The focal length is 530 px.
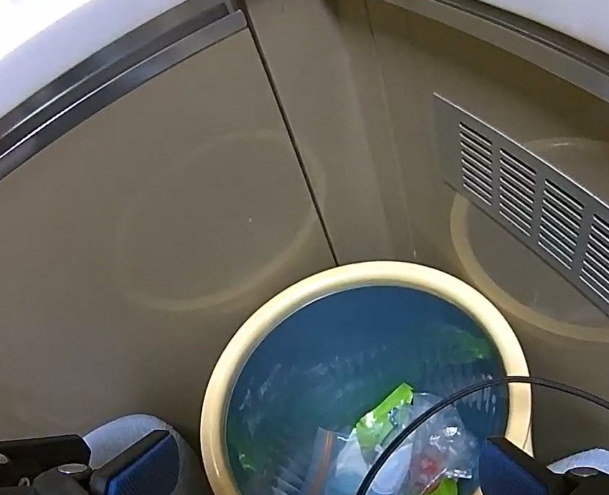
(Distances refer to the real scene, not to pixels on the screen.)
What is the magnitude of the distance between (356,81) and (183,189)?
0.599 feet

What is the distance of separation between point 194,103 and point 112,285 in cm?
16.7

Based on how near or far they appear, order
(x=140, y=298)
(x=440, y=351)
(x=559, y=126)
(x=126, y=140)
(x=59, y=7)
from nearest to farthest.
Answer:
1. (x=559, y=126)
2. (x=59, y=7)
3. (x=126, y=140)
4. (x=140, y=298)
5. (x=440, y=351)

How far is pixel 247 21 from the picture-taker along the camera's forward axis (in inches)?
15.30

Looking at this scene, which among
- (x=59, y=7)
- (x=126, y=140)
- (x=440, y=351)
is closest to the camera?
(x=59, y=7)

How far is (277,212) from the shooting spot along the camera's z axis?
0.515m

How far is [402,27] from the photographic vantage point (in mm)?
353

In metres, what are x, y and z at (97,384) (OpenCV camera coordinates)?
(-0.203, 0.128, 0.483)

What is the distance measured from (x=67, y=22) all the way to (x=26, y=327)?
245mm

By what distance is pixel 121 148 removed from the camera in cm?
38.2

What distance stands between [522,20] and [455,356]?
38.9 cm

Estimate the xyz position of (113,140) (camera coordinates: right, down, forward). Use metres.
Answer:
(-0.140, -0.081, 0.374)

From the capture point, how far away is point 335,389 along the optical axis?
2.092ft

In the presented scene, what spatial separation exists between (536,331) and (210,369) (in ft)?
1.113

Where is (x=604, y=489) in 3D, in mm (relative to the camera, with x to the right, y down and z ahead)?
(52, 41, 76)

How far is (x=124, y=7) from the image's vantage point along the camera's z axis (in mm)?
311

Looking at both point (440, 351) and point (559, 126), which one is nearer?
point (559, 126)

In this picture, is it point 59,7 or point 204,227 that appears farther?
point 204,227

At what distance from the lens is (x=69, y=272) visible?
1.326ft

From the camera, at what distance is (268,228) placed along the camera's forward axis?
1.700 ft

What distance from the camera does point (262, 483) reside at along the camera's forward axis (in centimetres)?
50.5

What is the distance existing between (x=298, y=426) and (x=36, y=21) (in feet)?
1.655

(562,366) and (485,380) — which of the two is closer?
(562,366)
